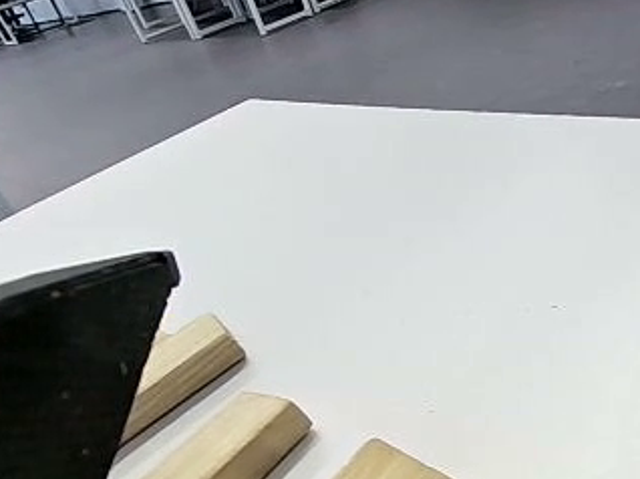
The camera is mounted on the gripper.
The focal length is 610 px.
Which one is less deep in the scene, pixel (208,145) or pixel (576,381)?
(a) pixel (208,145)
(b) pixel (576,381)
b
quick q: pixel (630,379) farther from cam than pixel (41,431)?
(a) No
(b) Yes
b
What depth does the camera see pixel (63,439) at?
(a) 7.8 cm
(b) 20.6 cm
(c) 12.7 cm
a
